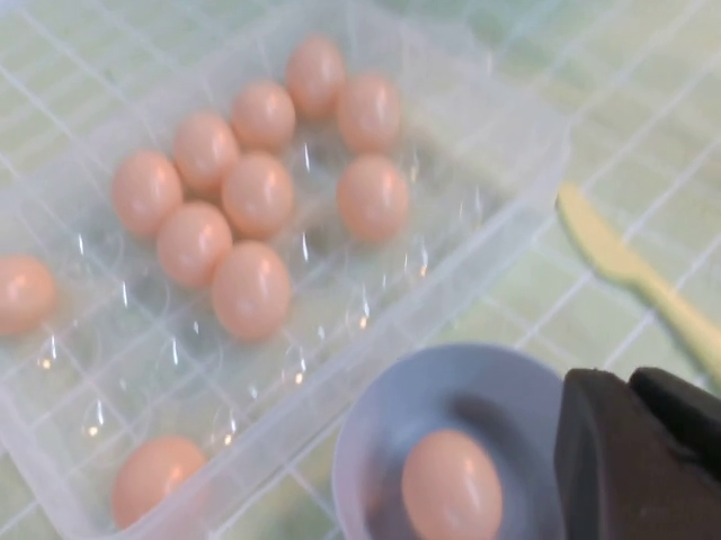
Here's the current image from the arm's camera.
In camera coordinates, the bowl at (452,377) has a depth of 33.8 cm.
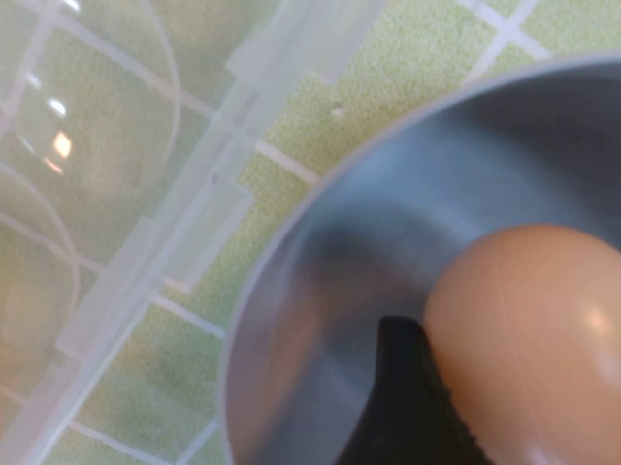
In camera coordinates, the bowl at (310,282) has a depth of 15.5 cm.
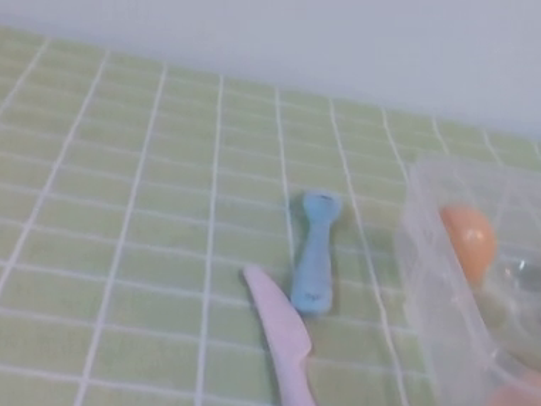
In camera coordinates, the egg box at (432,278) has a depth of 43.2 cm.
